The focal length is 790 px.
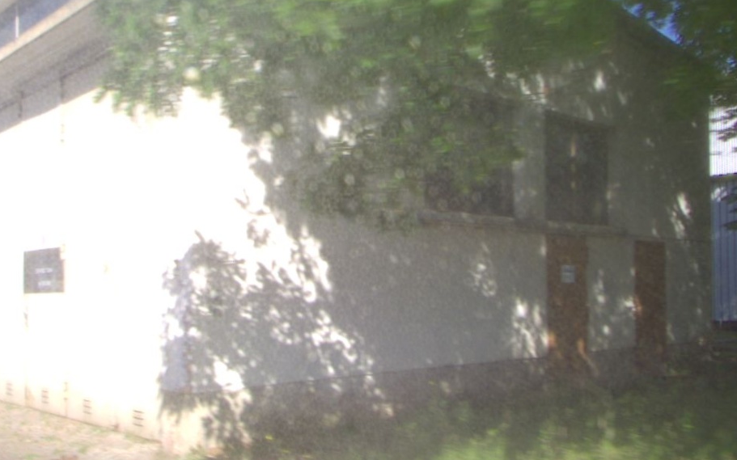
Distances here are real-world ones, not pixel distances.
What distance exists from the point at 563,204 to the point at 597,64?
946cm

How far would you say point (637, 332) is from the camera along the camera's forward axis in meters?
11.4

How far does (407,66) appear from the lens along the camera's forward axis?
3271 mm

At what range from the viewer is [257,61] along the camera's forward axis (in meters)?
3.22

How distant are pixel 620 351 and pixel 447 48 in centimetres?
933

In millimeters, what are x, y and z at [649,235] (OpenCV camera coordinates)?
(3949, 93, 11782)

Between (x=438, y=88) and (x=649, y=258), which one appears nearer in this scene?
(x=438, y=88)

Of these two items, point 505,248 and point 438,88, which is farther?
point 505,248

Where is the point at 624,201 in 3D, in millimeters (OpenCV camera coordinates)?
(3463, -350, 11319)

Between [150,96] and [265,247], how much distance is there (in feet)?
10.2

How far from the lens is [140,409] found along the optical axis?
7.01 m

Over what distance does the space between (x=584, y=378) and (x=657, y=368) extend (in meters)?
1.92

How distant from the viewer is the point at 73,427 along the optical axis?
7.76 m

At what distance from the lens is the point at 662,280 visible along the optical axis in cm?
1196

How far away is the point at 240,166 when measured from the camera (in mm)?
6675

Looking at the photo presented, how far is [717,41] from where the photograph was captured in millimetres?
3327

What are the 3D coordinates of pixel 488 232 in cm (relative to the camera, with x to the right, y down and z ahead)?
(132, 4, 908)

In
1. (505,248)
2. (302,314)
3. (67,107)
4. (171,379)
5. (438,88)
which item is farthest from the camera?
(505,248)

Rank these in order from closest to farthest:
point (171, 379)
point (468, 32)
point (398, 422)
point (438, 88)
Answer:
1. point (468, 32)
2. point (438, 88)
3. point (171, 379)
4. point (398, 422)

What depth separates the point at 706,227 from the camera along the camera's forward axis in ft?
43.2

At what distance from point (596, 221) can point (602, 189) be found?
454mm

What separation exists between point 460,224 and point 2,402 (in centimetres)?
598

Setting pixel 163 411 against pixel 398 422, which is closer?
pixel 163 411
